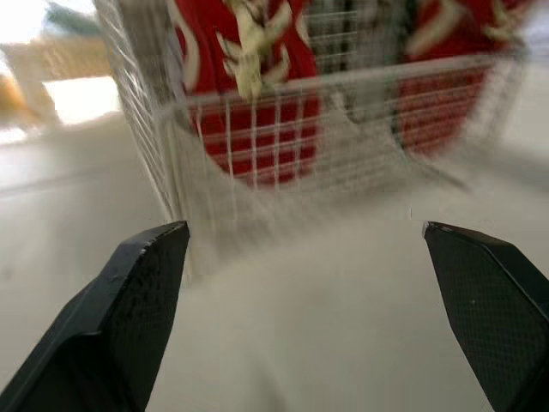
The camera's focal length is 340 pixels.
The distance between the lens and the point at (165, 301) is 7.9 cm.
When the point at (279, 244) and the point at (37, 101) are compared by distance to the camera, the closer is the point at (279, 244).
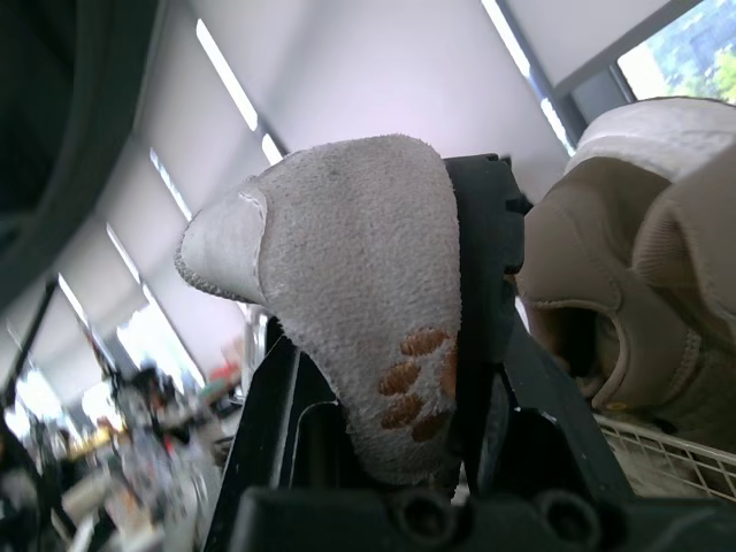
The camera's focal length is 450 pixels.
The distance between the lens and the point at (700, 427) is 17.5 cm.
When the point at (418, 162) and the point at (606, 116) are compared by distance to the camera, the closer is the point at (418, 162).
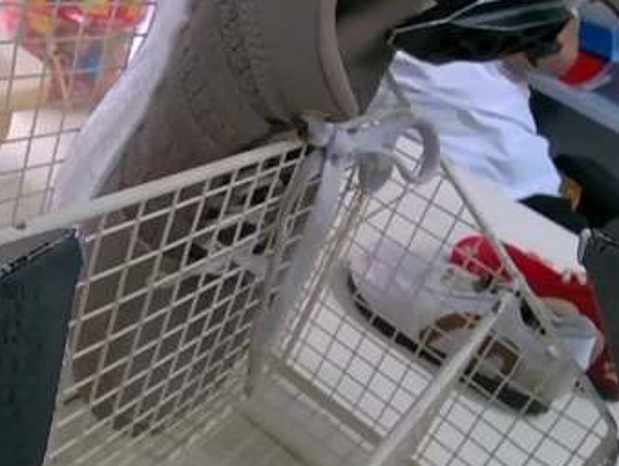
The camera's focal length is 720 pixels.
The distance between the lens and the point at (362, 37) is 21.7 cm.
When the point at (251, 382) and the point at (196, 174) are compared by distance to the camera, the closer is the point at (196, 174).
